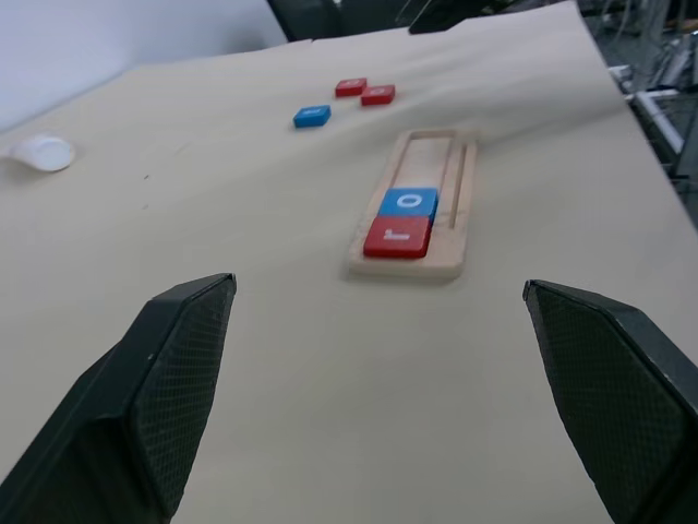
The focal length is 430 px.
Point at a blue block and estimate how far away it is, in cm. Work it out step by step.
Pixel: (316, 115)
Edge pixels: (293, 117), (330, 115)
Size in pixels = √((330 - 293)² + (117 - 115)²) = 37 px
Physical size ≈ 3.8 cm
Distance from the camera = focal length · physical size / size in pixels = 430 · 3.8 / 37 = 44.2 cm
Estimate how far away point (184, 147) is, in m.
0.467
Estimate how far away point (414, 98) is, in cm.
44.1
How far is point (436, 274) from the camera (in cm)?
22.5
